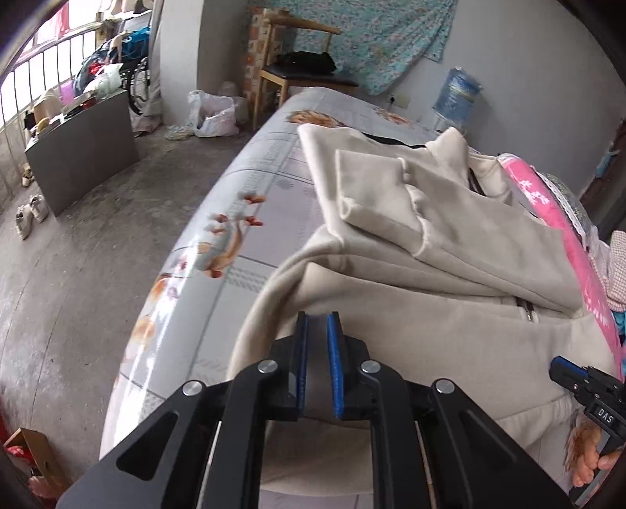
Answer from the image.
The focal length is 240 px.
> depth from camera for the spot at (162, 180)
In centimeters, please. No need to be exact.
84 centimeters
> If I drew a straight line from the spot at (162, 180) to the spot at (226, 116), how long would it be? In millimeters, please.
498 millimeters
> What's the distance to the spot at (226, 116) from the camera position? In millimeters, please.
1037 millimeters
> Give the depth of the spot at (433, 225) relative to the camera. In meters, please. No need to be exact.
0.17 meters
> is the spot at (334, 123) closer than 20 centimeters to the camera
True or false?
false
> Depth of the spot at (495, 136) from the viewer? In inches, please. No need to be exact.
54 inches
